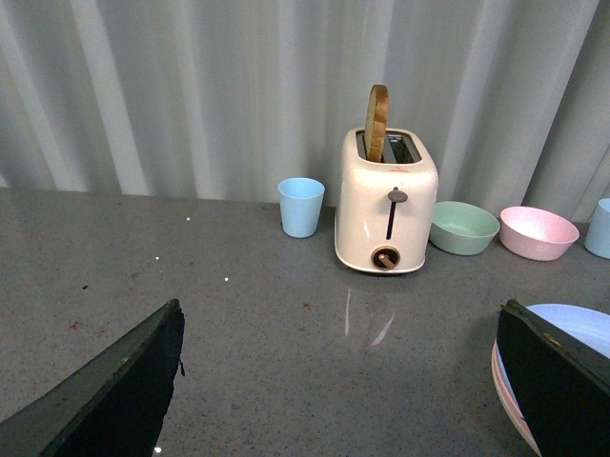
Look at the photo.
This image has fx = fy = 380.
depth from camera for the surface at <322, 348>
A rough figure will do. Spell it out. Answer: forty-five centimetres
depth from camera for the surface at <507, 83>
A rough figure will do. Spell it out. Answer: sixty-two centimetres
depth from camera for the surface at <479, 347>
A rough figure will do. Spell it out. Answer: forty-six centimetres
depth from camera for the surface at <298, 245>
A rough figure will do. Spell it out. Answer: sixty-four centimetres
